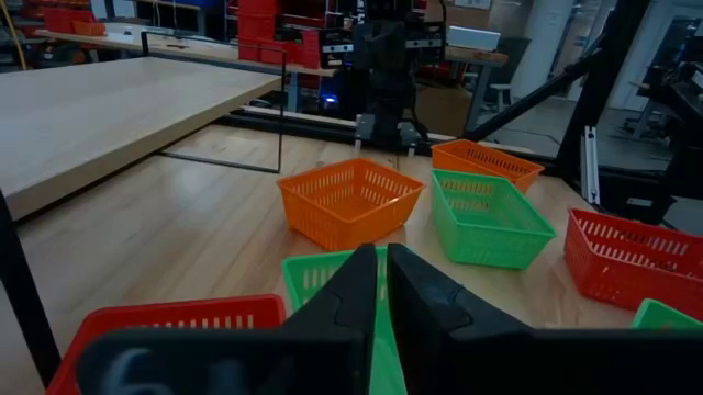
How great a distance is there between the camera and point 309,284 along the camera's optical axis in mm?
285

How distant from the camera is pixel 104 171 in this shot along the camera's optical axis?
7.68 inches

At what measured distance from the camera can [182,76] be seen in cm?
41.1

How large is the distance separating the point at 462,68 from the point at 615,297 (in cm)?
248.5

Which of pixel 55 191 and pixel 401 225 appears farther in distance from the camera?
pixel 401 225

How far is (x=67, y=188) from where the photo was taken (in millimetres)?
173

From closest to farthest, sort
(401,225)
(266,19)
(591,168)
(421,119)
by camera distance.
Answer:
(401,225) < (591,168) < (266,19) < (421,119)

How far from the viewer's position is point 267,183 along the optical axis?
521mm

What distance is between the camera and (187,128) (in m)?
0.271

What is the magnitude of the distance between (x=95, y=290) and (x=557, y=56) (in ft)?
18.300

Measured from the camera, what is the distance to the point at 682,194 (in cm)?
71.2

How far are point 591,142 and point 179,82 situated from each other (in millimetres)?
695

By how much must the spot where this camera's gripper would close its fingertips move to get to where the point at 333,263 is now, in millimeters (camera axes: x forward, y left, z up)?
(179, 27, -32)

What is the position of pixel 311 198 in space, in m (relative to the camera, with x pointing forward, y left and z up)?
(0.444, 0.053, 0.003)

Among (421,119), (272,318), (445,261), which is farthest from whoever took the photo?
(421,119)

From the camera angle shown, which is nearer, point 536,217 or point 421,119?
point 536,217

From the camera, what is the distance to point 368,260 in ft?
0.300

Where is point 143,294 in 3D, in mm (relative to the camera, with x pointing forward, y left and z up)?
(297, 177, -79)

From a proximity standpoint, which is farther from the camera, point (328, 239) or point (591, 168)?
point (591, 168)

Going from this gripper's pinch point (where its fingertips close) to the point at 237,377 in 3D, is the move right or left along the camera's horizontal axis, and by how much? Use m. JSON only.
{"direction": "left", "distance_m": 0.021}

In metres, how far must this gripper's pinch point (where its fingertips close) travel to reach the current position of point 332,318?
0.050

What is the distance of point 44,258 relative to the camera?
0.322 meters

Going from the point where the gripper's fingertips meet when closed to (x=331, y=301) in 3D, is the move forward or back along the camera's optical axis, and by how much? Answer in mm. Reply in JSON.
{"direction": "back", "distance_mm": 41}

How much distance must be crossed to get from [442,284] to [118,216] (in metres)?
0.427

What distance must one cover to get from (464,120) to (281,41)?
1.319 m

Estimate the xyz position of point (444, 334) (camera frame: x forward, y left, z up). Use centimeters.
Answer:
(6.1, -1.5, -2.3)

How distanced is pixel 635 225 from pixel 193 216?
0.516m
